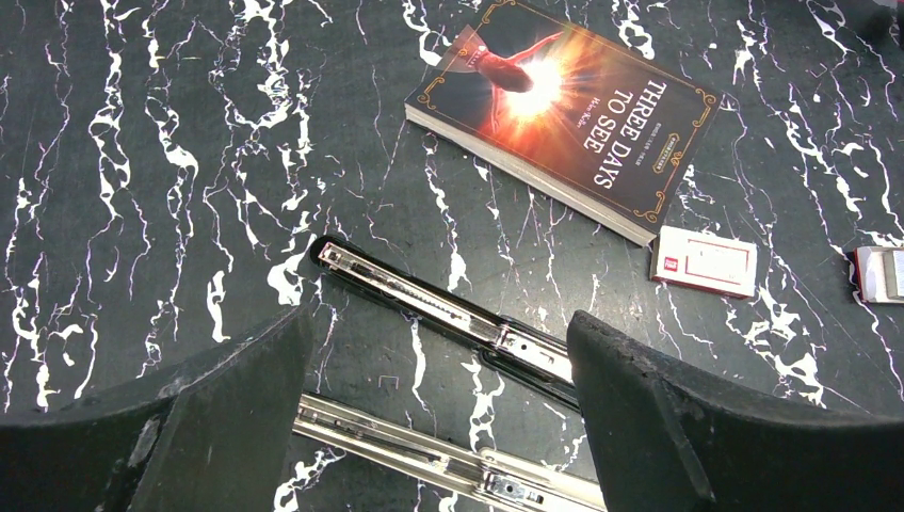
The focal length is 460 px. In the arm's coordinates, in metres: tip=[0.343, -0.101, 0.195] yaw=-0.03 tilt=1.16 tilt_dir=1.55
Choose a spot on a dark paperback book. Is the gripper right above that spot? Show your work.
Dark paperback book: at (585, 120)
Where the gripper would land: (443, 357)
Offset right in the picture ≈ 0.109 m
Offset up in the picture ≈ 0.178 m
Picture right, in the arm's axes = (cos(yaw), sin(yaw)) = (cos(-0.03), sin(-0.03)) = (1.000, -0.030)
Picture up, in the arm's axes = (-sin(yaw), cos(yaw)) = (0.030, 1.000)
Move = offset right * picture right + offset up * picture up = 0.109 * (1.000, -0.030) + 0.178 * (0.030, 1.000) = (0.114, 0.175) m
Target = tip + move = (0.343, -0.101) + (0.114, 0.175) = (0.457, 0.074) m
Length of the move = sqrt(0.114^2 + 0.175^2) = 0.209 m
Lined up (within 0.02 m)? 0.209 >= 0.02, so no
